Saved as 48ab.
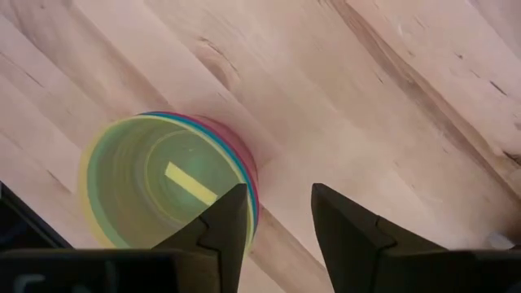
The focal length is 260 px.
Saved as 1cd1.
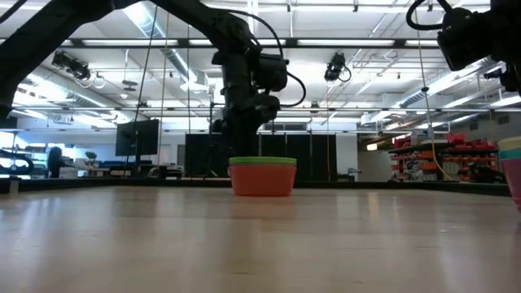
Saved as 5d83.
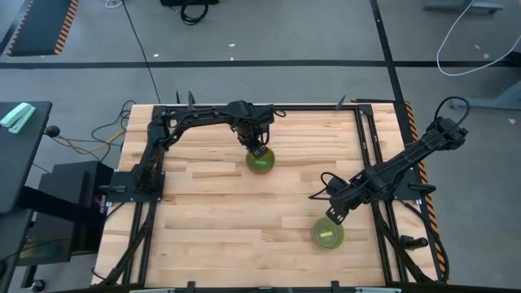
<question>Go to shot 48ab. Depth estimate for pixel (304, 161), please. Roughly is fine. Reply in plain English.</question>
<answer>About 194mm.</answer>
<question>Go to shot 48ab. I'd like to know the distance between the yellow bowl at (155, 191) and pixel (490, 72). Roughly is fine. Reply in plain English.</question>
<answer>Around 239mm, point to point.</answer>
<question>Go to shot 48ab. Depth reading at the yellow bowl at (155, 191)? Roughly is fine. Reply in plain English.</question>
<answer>Estimated at 208mm.</answer>
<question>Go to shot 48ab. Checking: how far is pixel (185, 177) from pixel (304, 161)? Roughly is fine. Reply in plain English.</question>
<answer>Roughly 92mm.</answer>
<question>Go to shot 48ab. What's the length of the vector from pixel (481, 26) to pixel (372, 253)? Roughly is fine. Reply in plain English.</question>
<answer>Around 164mm.</answer>
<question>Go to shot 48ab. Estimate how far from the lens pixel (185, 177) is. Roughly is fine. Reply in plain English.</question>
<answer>Its depth is about 205mm.</answer>
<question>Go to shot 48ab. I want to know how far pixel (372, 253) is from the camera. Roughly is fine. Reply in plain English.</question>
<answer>Somewhere near 62mm.</answer>
